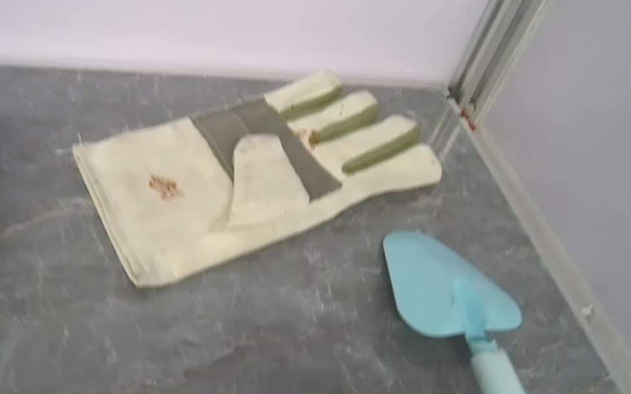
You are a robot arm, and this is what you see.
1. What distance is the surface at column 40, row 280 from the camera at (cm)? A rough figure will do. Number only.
23
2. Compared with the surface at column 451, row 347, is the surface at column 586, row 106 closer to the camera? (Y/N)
N.
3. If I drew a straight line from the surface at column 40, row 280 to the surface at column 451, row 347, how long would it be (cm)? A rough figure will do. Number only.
24
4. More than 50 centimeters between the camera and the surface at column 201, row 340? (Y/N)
N.
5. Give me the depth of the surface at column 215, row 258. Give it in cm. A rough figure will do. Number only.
26
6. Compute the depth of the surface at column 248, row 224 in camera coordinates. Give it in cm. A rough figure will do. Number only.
28
